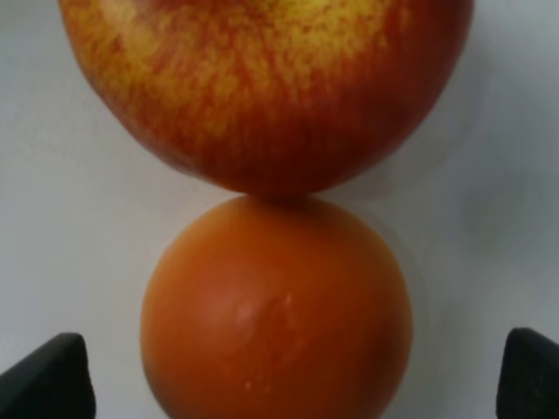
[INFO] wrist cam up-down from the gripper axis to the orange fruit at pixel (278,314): up: 1.7 cm
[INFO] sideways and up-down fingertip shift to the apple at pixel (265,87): left: 0.7 cm, up: 6.1 cm
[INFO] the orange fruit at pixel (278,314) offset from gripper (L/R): left: 0.5 cm
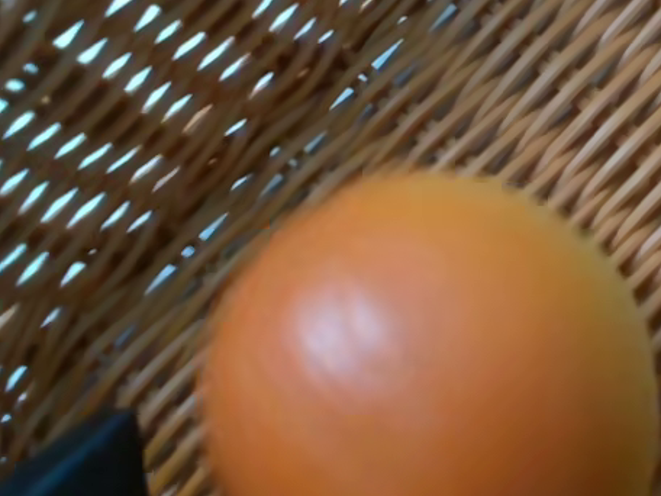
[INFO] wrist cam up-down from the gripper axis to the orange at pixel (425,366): up: 1.1 cm
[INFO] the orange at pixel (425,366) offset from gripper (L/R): left: 0.8 cm
